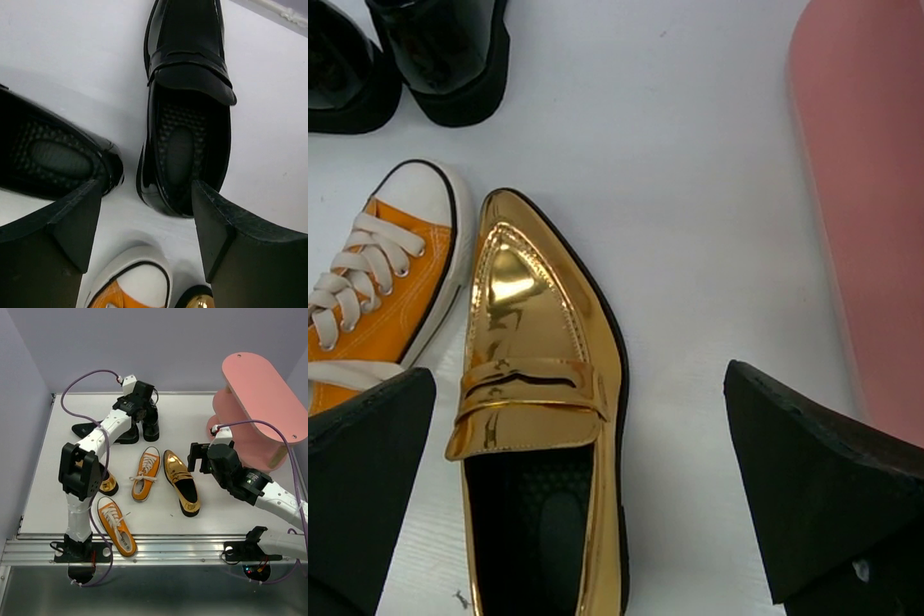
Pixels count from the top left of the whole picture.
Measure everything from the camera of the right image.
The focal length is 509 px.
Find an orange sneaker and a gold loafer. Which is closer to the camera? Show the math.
Orange sneaker: at (362, 321), depth ≈ 32.8 cm
Gold loafer: at (535, 424), depth ≈ 26.2 cm
Comparison: 26.2 < 32.8
Answer: gold loafer
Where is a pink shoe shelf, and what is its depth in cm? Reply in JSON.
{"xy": [901, 231], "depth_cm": 31.5}
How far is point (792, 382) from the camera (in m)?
0.327
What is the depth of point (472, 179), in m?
0.395
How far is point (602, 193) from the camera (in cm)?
37.5
